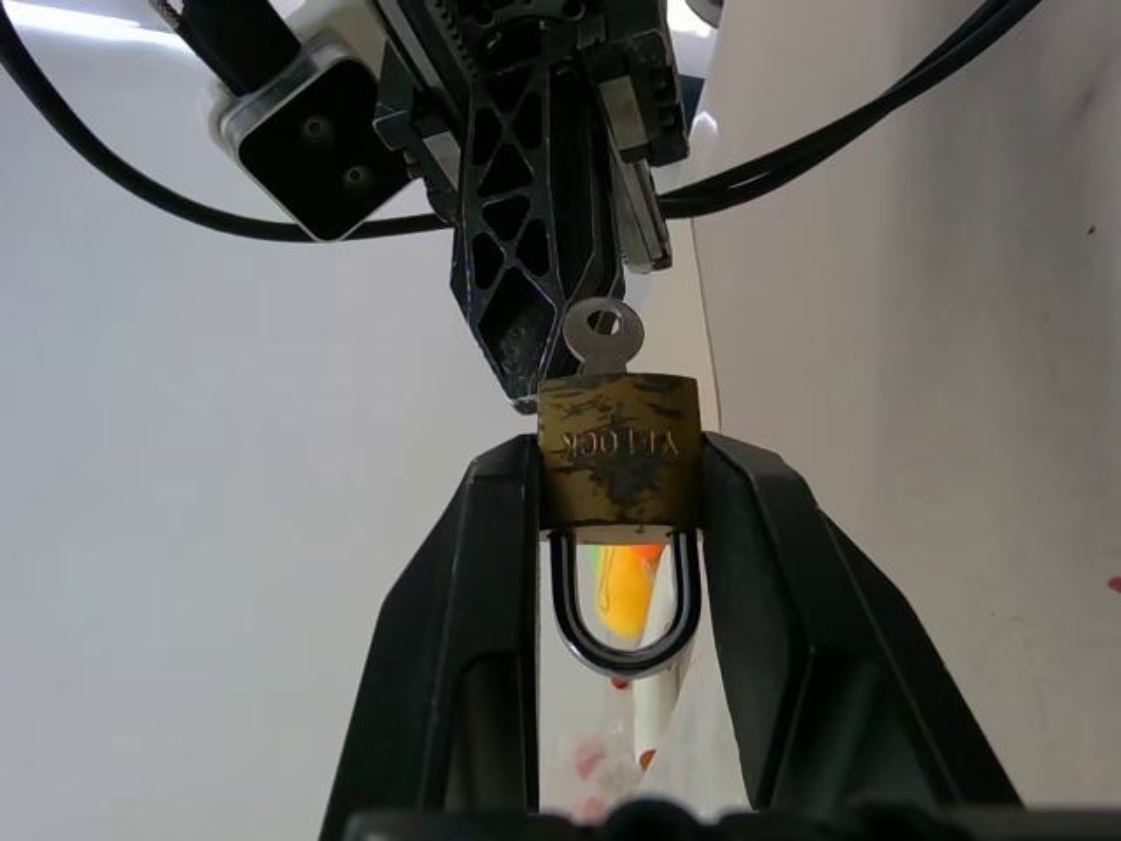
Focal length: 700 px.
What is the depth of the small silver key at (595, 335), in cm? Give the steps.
True size ≈ 1.2 cm
Edges: (565, 338), (643, 332)
Apparent size = √((643 - 565)² + (338 - 332)²) = 78 px
Depth = focal length · true size / apparent size = 700 · 1.2 / 78 = 10.8 cm
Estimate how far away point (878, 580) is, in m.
0.068
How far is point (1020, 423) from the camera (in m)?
0.186
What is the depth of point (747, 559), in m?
0.075
